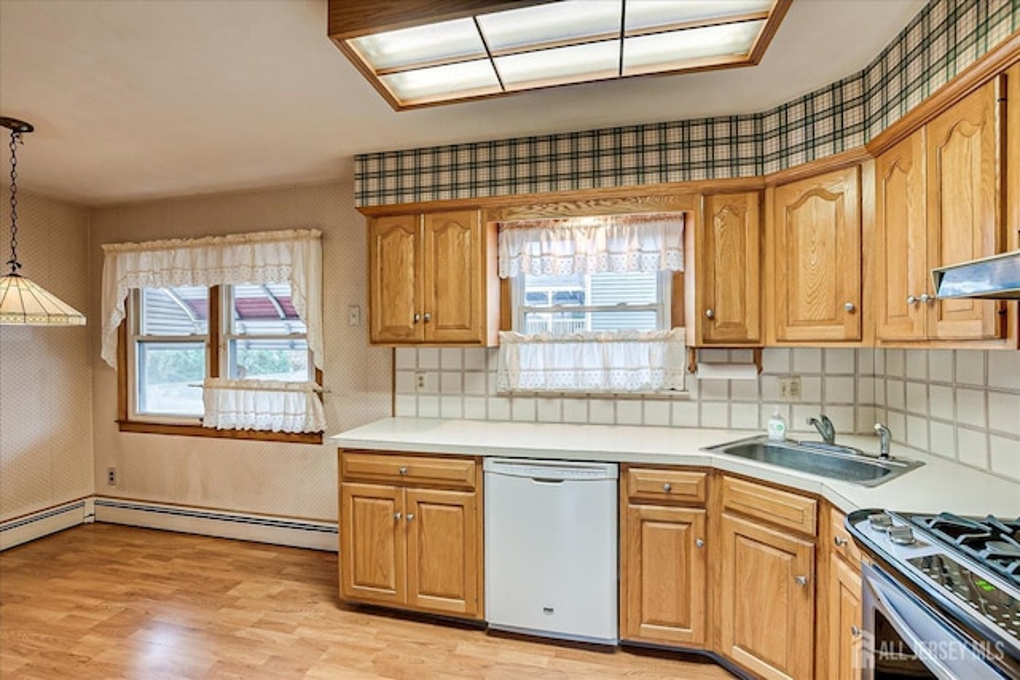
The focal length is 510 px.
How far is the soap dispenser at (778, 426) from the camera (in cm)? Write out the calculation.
Edge pixels: (777, 408), (777, 441)
True span: about 15.1 cm
Span in pixels = 441 - 408 = 33 px
Depth = focal length * true span / span in pixels = 510 * 15.1 / 33 = 233.4 cm
